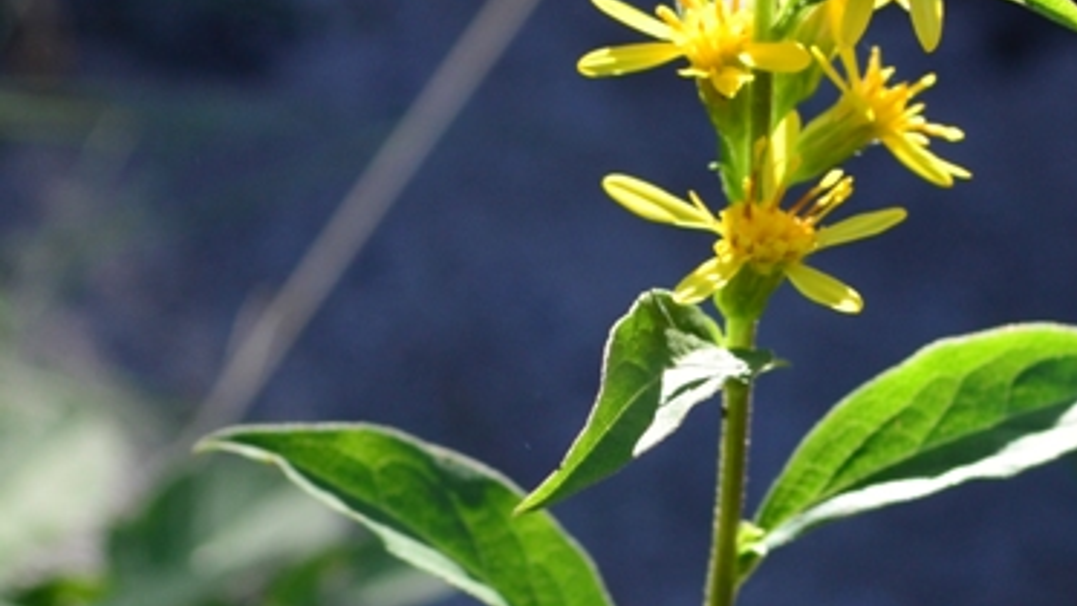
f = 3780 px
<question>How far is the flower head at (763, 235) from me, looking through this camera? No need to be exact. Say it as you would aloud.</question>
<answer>Twenty-three centimetres</answer>
